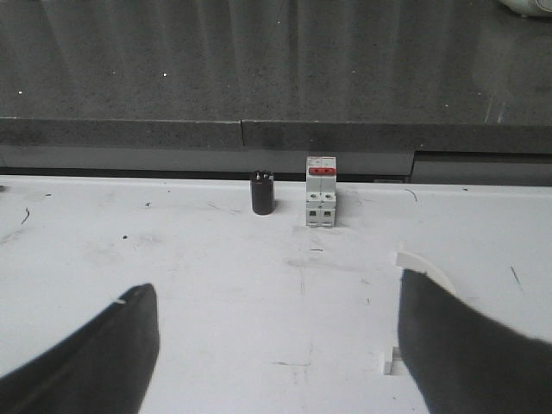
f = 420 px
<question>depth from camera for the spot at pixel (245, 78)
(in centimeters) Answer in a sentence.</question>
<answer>The estimated depth of the spot at pixel (245, 78) from the camera is 64.2 centimeters.</answer>
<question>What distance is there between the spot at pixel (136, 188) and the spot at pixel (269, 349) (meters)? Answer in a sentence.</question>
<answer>The spot at pixel (269, 349) lies at a distance from the spot at pixel (136, 188) of about 0.318 meters.</answer>
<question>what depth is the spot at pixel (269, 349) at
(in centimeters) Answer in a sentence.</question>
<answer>In camera coordinates, the spot at pixel (269, 349) has a depth of 39.1 centimeters.</answer>
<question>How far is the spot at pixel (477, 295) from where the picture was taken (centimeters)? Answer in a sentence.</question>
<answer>Relative to the camera, the spot at pixel (477, 295) sits at a depth of 43.2 centimeters.</answer>
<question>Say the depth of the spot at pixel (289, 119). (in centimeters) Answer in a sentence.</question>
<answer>The spot at pixel (289, 119) sits 53.7 centimeters from the camera.</answer>
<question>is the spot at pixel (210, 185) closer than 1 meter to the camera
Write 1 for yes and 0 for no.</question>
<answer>1</answer>
